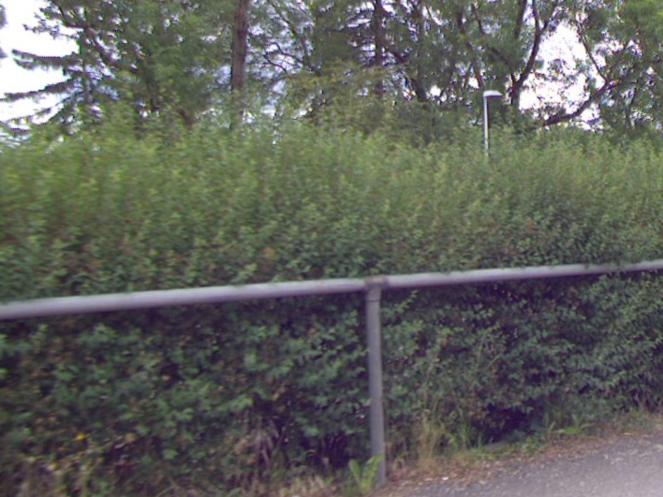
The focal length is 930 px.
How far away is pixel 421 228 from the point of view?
455 centimetres

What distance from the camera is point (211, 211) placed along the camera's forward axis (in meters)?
4.26

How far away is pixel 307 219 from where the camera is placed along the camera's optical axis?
4.17 meters

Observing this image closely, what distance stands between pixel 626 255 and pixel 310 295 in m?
1.91

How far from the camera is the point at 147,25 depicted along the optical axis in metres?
22.3

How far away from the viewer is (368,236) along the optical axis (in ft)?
14.1

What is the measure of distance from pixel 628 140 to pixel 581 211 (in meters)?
1.32

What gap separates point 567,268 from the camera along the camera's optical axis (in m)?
4.84

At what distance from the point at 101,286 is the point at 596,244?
107 inches

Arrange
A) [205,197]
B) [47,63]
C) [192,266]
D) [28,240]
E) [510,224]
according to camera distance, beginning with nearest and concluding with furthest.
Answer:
[28,240] < [192,266] < [205,197] < [510,224] < [47,63]

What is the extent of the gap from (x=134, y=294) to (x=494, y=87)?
25.8 metres

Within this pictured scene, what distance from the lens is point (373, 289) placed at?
4.14 m

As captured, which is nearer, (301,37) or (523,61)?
(523,61)

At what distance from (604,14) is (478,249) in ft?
76.7

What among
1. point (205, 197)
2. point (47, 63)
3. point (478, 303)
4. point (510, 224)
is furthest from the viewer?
point (47, 63)

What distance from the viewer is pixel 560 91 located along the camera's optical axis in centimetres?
2928

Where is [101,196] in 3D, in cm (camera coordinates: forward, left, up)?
(364, 86, 20)

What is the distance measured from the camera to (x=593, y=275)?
201 inches

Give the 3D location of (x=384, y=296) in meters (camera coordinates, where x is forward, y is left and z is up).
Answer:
(4.40, -0.26, -0.22)

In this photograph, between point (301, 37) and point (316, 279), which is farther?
point (301, 37)

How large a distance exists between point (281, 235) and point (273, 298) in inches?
13.4

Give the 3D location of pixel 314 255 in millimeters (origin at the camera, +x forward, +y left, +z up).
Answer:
(4160, 67, -24)

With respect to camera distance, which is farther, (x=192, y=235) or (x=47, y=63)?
(x=47, y=63)
